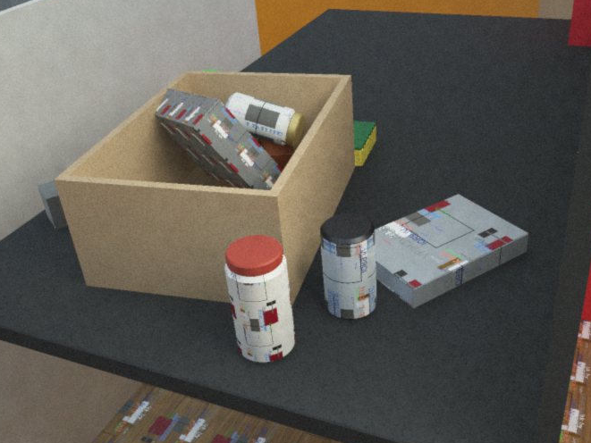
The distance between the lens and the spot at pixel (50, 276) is 98.5 centimeters.
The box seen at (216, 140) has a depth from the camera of 97.2 centimeters.
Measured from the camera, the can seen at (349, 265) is 79.6 centimeters away.
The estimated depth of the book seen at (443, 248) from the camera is 90.6 centimeters.
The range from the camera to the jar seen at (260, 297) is 73.7 centimeters.
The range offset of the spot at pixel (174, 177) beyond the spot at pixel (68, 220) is 26.0 centimeters.
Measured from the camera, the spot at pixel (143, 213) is 85.6 centimeters away.
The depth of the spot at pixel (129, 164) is 101.5 centimeters.
